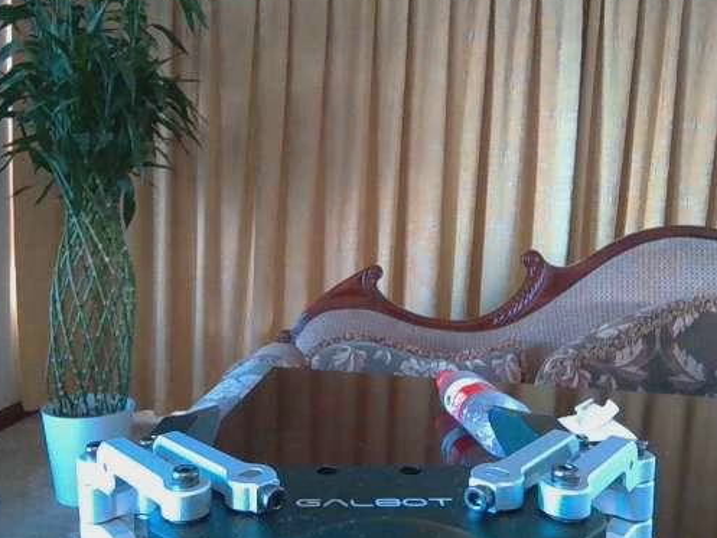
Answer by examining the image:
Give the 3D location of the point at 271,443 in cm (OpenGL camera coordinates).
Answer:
(-9.7, -19.6, -62.9)

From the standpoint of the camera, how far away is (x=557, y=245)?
8.219 ft

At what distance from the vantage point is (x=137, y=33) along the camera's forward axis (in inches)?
81.09

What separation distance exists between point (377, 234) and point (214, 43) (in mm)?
1157

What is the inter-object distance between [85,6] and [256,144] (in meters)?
0.897

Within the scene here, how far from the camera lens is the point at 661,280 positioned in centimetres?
195.2

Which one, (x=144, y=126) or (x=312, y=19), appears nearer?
(x=144, y=126)

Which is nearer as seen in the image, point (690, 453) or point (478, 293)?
point (690, 453)

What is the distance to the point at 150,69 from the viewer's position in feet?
6.685

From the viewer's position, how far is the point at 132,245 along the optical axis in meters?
2.687

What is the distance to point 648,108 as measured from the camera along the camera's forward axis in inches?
99.60

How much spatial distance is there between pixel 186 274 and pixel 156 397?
626 mm

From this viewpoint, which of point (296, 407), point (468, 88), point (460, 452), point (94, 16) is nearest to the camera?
point (460, 452)

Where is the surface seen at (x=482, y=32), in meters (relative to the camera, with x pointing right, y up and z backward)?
(0.535, 1.026, -2.518)

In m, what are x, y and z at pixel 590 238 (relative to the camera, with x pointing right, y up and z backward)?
(1.022, 0.133, -2.567)

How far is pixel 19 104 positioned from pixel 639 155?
2.788 m

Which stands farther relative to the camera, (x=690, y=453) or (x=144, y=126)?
(x=144, y=126)

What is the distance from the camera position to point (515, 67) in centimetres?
251.5

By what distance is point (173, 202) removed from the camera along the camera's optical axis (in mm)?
2676

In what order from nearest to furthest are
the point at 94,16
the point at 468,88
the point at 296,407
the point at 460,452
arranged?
the point at 460,452
the point at 296,407
the point at 94,16
the point at 468,88

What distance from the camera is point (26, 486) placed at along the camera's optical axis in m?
2.102

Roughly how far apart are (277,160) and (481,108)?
938 millimetres

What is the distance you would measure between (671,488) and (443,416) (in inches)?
10.36
